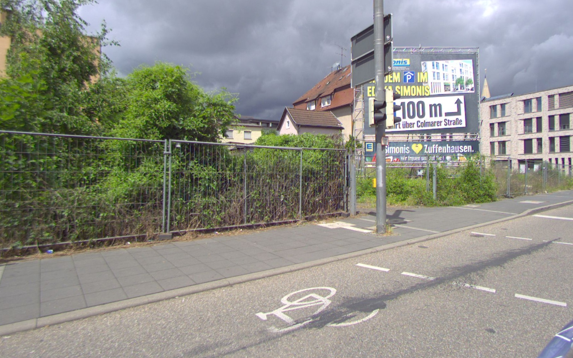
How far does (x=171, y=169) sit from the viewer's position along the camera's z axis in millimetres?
6948

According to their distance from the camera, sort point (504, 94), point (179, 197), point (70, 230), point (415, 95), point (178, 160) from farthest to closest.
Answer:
point (504, 94) > point (415, 95) > point (178, 160) > point (179, 197) > point (70, 230)

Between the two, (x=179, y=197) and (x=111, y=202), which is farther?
(x=179, y=197)

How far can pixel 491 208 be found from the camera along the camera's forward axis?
466 inches

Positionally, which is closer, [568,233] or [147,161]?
[147,161]

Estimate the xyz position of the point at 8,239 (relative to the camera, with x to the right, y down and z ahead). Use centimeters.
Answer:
(-452, 94, 564)

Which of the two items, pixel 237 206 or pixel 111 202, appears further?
pixel 237 206

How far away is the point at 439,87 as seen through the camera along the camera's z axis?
55.5 feet

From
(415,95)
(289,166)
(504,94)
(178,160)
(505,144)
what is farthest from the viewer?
(505,144)

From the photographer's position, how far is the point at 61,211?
6065 millimetres

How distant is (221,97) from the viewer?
26.3 ft

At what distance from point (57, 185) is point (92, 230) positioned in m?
1.00

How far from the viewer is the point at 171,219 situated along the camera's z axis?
23.7ft

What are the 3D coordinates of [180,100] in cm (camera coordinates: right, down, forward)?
(-253, -179, 807)

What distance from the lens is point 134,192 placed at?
264 inches

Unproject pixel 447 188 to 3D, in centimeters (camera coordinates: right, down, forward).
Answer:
(657, 36, 1374)

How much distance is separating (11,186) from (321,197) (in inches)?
265

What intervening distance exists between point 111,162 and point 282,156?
3979mm

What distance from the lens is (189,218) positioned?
24.4 feet

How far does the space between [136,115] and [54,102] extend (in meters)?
1.67

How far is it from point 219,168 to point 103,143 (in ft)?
8.38

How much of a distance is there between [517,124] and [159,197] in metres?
67.5

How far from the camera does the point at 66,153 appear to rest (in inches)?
318
